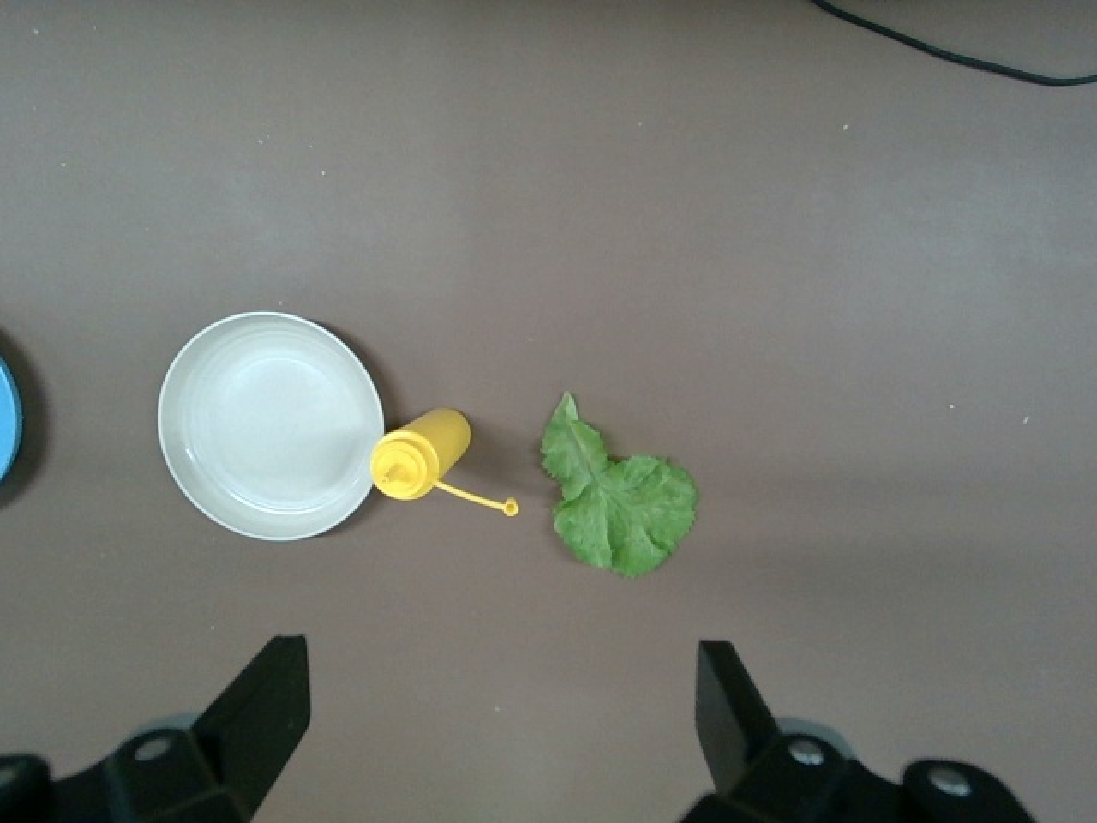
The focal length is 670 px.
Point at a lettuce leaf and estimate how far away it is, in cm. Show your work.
Position in the image: (626, 513)
Opposite edges: (541, 454), (677, 544)
Size in pixels = sqrt((677 - 541)**2 + (544 - 454)**2) = 163 px
True size ~ 14.4 cm
Depth = focal length * true size / size in pixels = 670 * 14.4 / 163 = 59.2 cm
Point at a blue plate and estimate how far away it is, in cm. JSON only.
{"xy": [9, 395], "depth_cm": 57.9}
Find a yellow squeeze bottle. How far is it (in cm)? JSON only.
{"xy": [413, 455], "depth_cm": 43.7}
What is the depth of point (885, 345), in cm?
55.7
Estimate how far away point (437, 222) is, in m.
0.558
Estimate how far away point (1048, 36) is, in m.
0.518
